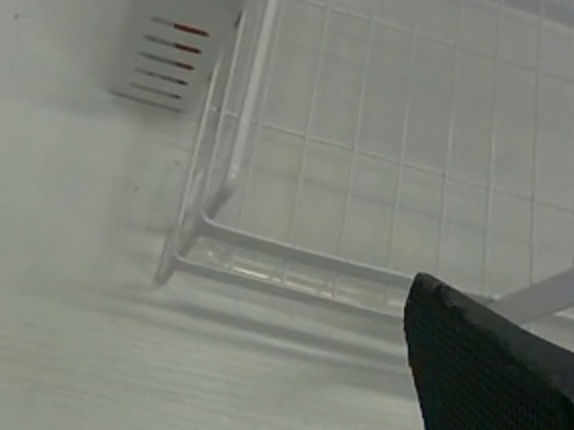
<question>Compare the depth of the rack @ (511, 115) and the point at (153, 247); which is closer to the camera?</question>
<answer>point at (153, 247)</answer>
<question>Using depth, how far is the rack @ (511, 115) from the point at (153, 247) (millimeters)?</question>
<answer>247</answer>
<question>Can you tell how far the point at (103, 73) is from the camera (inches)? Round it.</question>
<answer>17</answer>
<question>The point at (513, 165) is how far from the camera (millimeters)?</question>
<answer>494</answer>
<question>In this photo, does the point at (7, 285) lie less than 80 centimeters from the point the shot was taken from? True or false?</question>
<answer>True</answer>
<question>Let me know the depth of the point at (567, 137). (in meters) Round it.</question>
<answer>0.51</answer>
